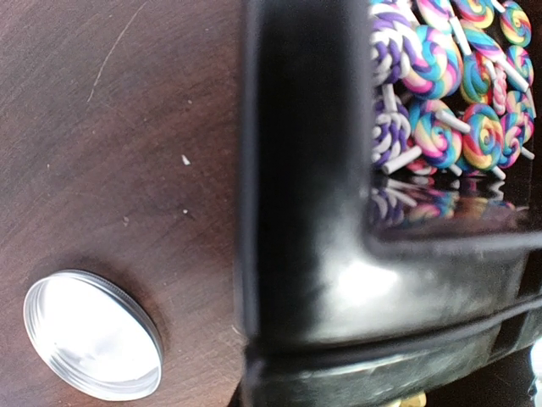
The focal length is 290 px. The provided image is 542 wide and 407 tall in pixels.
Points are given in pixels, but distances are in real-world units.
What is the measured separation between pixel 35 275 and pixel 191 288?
95 millimetres

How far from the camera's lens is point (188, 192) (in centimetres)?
11.6

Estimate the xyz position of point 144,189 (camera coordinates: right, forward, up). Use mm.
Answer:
(-58, 113, 10)

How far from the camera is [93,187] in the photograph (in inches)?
4.34

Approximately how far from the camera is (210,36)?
0.331ft

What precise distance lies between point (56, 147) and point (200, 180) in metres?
0.074

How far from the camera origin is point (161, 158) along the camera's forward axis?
11.1 centimetres

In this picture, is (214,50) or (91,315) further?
(91,315)

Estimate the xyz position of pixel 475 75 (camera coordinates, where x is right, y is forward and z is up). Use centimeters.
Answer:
(7.9, 8.6, 5.5)

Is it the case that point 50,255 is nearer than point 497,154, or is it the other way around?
point 497,154

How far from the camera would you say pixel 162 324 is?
0.427 ft

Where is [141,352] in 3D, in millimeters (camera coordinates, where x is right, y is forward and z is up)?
(-76, 133, -78)

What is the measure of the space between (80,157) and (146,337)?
0.090 metres

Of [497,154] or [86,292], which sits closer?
[497,154]

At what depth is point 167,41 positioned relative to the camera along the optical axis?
0.324 feet

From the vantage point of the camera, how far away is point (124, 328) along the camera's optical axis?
0.421ft

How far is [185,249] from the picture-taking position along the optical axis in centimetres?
12.2

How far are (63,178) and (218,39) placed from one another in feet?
0.310

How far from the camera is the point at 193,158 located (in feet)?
0.370
